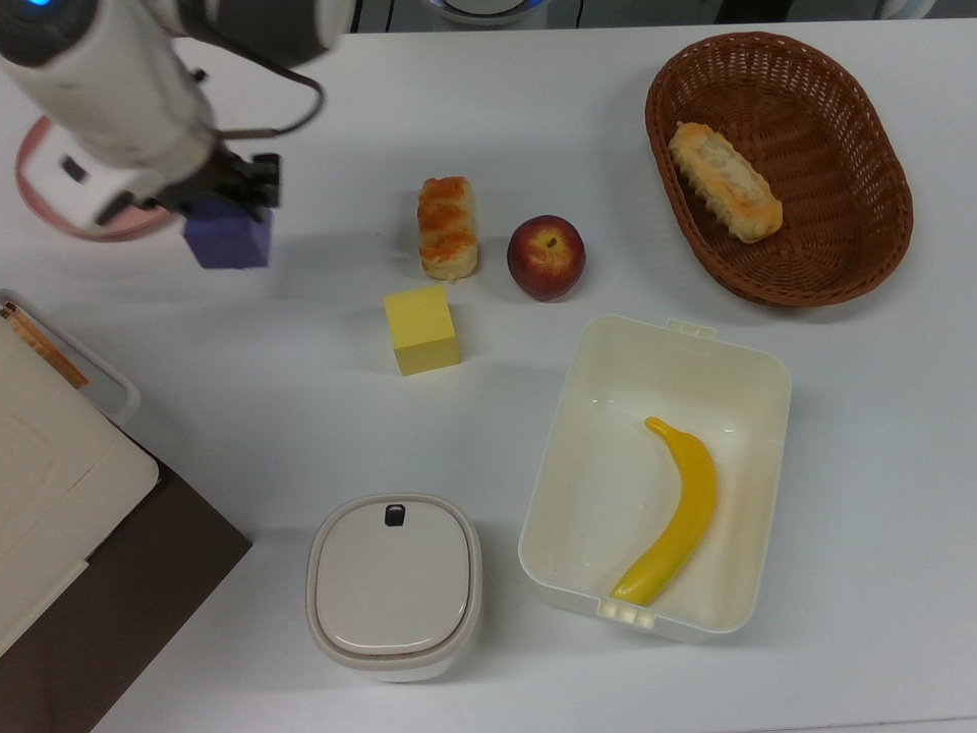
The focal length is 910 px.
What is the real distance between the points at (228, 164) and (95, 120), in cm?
17.0
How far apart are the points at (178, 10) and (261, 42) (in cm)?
5.5
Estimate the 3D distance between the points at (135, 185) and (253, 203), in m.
0.166
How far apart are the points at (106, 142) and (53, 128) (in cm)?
6.7
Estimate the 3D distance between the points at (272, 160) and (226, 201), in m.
0.055
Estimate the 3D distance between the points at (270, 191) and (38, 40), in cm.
27.3
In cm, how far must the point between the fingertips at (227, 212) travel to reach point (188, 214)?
3.7
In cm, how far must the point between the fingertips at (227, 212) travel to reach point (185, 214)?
4.0
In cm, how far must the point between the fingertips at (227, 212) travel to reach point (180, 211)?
4.7
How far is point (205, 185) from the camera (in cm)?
68.7
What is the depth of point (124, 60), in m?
0.510
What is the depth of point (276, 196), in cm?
76.4
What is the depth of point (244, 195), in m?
0.768
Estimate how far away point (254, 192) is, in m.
0.782
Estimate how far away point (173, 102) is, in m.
0.582
